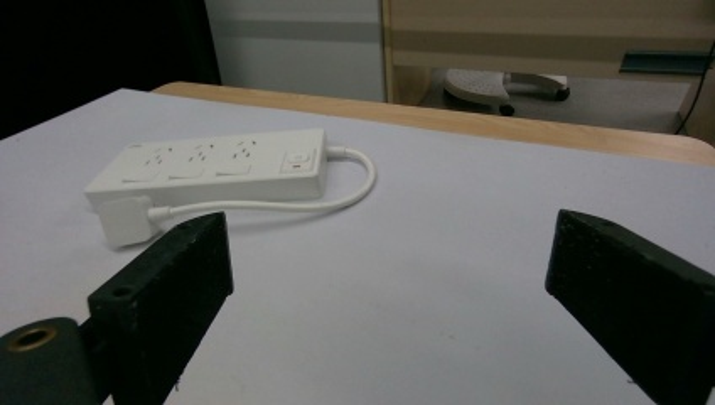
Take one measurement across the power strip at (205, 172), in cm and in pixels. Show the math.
Real span ≈ 21.4 cm
Edge pixels: (94, 181), (324, 163)
Apparent span = √((324 − 94)² + (181 − 163)²) = 231 px
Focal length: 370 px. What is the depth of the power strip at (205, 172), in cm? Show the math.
Distance from the camera = focal length × real span ÷ apparent span = 370 × 21.4 ÷ 231 = 34.3 cm
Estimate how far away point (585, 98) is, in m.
1.785
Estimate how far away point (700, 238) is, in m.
0.246
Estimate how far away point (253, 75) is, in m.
1.679
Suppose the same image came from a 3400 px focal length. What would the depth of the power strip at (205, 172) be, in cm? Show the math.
Distance from the camera = focal length × real span ÷ apparent span = 3400 × 21.4 ÷ 231 = 315.0 cm
